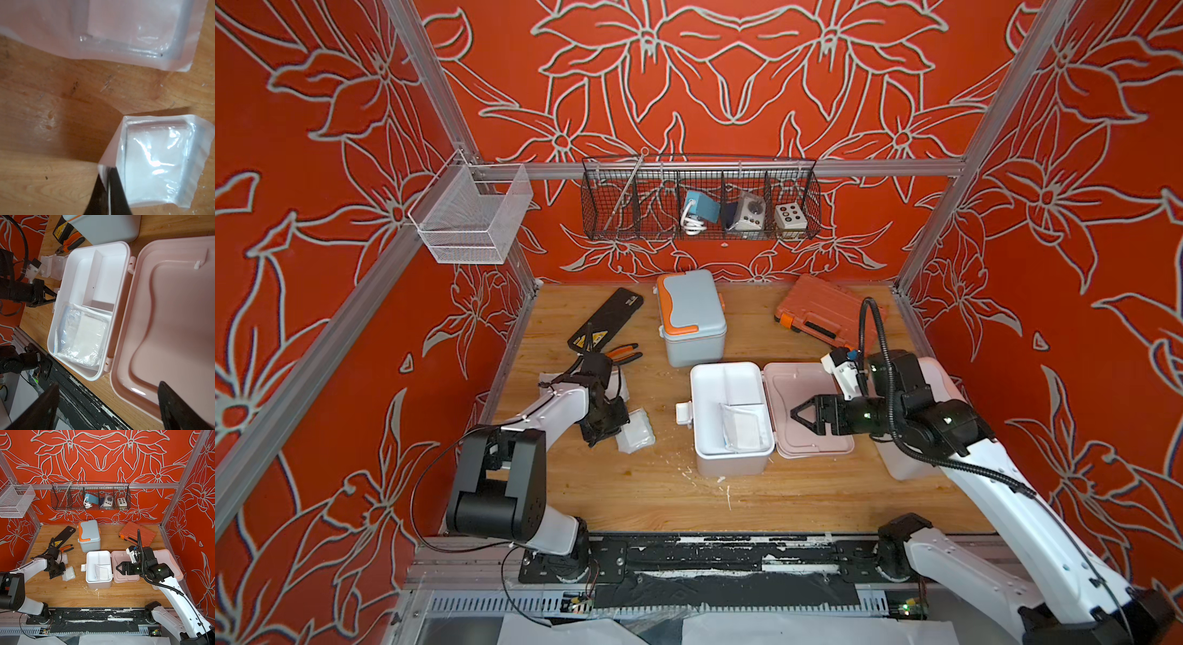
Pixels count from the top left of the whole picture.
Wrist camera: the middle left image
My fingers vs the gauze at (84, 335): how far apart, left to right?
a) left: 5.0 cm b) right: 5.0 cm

a)

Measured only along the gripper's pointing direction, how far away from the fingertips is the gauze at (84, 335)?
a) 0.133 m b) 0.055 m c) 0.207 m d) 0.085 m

a)

